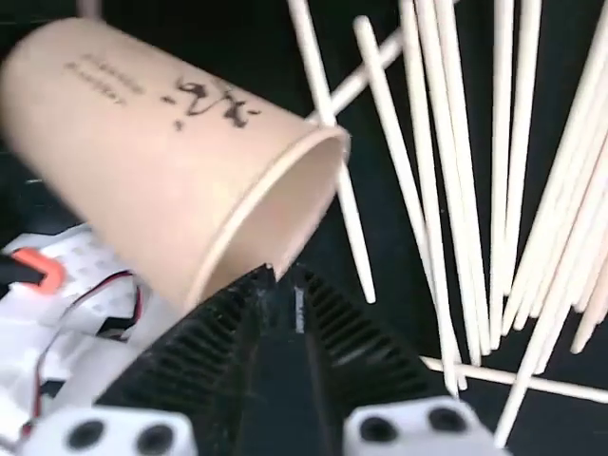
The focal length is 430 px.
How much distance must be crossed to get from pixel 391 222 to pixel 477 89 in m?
0.063

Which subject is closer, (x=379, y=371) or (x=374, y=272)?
(x=379, y=371)

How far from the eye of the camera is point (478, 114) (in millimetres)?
169

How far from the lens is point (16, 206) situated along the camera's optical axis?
0.183 m

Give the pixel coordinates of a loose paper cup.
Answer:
(162, 161)

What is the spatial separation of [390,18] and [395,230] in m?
0.086

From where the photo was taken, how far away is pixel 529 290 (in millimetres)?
204

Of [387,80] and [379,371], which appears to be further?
[387,80]

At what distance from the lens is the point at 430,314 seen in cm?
21.4

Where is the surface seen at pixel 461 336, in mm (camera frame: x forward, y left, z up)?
(222, -83, -59)

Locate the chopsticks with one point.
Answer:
[456,190]

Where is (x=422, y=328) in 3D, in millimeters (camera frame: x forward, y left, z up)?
(217, -62, -54)

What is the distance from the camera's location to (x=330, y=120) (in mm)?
165

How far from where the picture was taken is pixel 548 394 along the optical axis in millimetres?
243

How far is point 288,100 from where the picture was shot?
0.548 ft

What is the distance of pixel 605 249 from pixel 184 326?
18.5 cm

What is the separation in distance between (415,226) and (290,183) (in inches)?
2.29

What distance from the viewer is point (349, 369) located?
0.303 feet

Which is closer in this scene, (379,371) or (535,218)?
(379,371)
